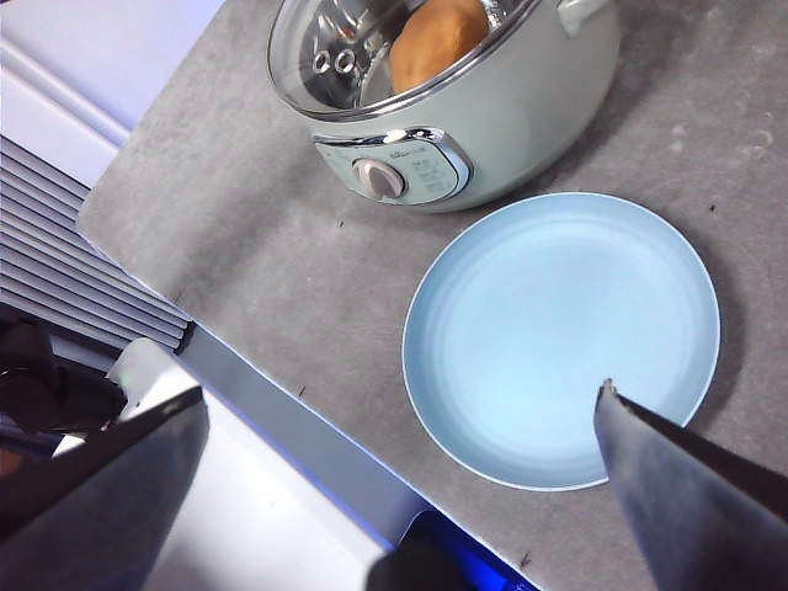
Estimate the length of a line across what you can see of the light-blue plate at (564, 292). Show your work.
Actual size ≈ 19.8 cm
Edges: (428, 430), (690, 246)
Apparent size = √((690 - 428)² + (430 - 246)²) = 320 px
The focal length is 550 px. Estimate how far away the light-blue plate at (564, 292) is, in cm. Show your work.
Distance = focal length · actual size / apparent size = 550 · 19.8 / 320 = 34.0 cm
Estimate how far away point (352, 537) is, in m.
0.394
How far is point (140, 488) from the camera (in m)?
0.100
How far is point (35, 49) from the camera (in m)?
1.230
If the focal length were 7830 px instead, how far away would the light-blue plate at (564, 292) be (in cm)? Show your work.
Distance = focal length · actual size / apparent size = 7830 · 19.8 / 320 = 484.5 cm
